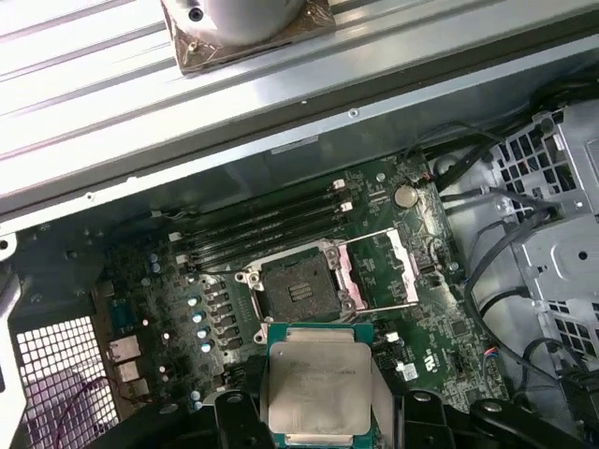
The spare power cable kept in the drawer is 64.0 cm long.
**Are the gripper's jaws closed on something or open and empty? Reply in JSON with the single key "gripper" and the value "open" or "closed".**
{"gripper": "closed"}

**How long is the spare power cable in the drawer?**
64.0 cm

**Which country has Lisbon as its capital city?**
Portugal

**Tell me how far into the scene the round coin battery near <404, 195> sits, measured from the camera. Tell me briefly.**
About 32.4 cm.

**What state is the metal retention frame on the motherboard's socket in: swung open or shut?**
The metal retention frame is swung open.

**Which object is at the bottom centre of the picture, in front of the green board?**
A computer processor (CPU)

